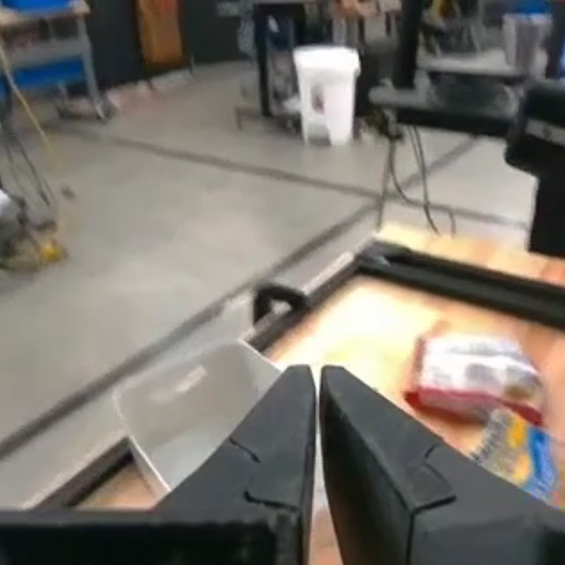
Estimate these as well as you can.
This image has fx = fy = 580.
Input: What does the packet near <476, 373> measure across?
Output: 120 mm
